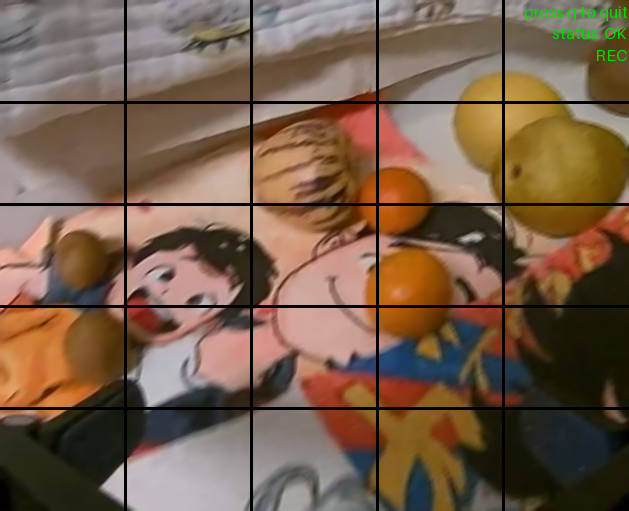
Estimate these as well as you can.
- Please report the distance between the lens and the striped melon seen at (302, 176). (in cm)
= 25.9
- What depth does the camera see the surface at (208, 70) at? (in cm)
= 25.4
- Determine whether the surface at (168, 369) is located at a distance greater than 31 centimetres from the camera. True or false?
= false
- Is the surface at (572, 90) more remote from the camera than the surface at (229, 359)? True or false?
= true
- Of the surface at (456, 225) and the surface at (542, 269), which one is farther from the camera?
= surface at (456, 225)
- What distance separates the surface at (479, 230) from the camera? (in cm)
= 27.3
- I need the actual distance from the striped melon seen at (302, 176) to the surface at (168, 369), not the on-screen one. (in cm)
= 10.1
